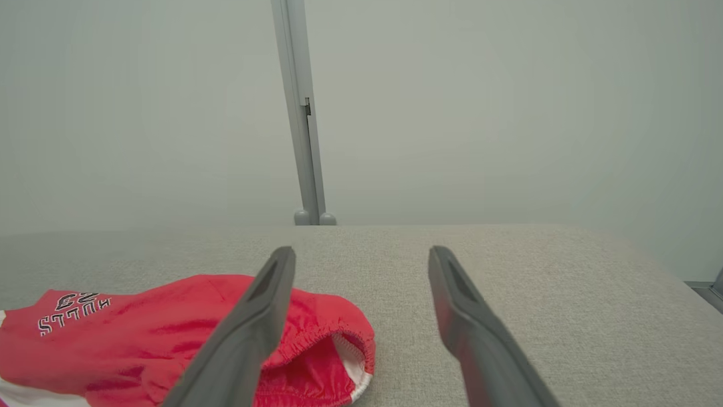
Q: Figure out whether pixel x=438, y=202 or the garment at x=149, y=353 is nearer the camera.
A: garment at x=149, y=353
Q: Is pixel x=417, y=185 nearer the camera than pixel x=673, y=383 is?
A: no
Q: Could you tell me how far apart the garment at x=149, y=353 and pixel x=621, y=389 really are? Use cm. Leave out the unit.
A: 33.7
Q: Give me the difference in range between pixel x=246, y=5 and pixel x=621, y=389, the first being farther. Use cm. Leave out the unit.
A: 40.9
